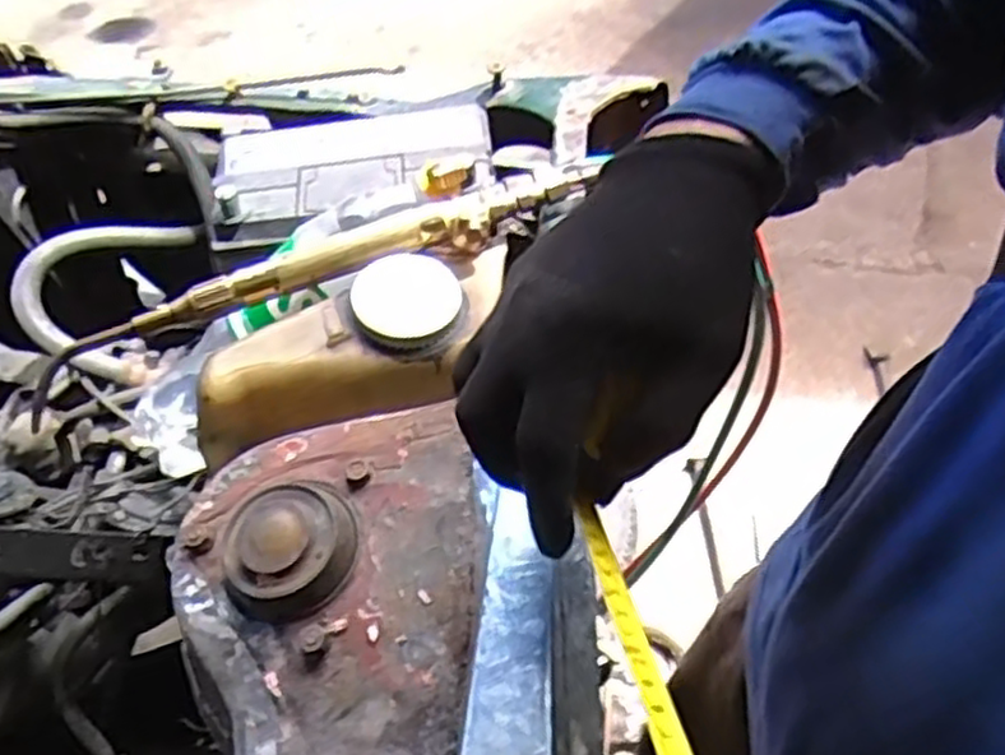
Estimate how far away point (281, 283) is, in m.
0.575
